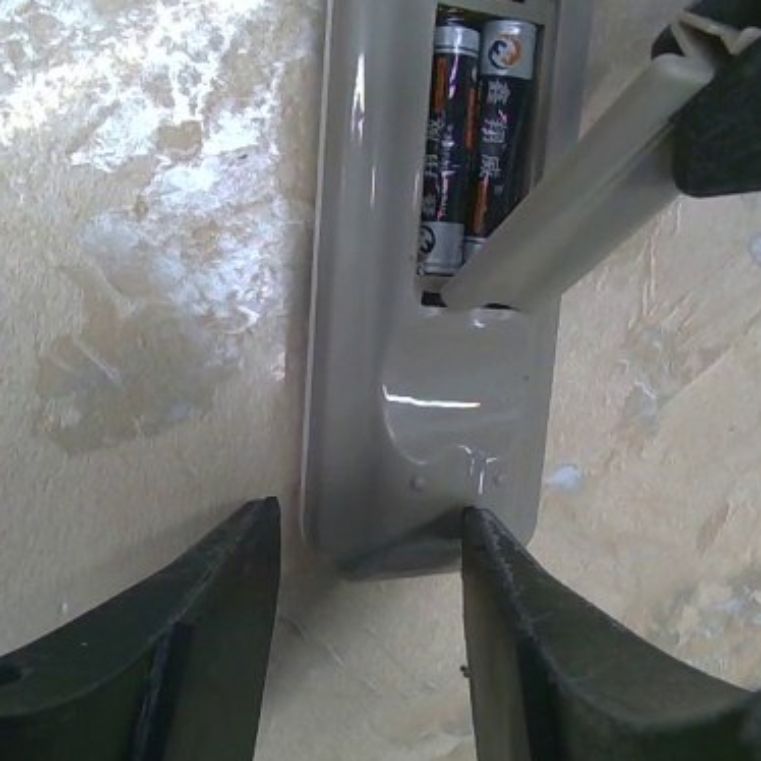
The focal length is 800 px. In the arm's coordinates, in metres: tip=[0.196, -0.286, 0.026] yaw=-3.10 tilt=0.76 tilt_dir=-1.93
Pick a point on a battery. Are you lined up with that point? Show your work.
Battery: pixel (509, 41)
Spot straight below the gripper: (368, 519)
Offset right in the picture ≈ 0.024 m
Offset up in the picture ≈ 0.085 m
Picture right, in the arm's axes = (cos(yaw), sin(yaw)) = (cos(-3.10), sin(-3.10)) = (-0.999, -0.042)
Picture up, in the arm's axes = (-sin(yaw), cos(yaw)) = (0.042, -0.999)
Move = offset right × picture right + offset up × picture up = 0.024 × (-0.999, -0.042) + 0.085 × (0.042, -0.999) = (-0.020, -0.086) m
New position = tip + move = (0.196, -0.286) + (-0.020, -0.086) = (0.176, -0.372) m
Length of the move = √((-0.020)² + (-0.086)²) = 0.088 m
Lined up (within 0.02 m)? 0.088 ≥ 0.02, so no
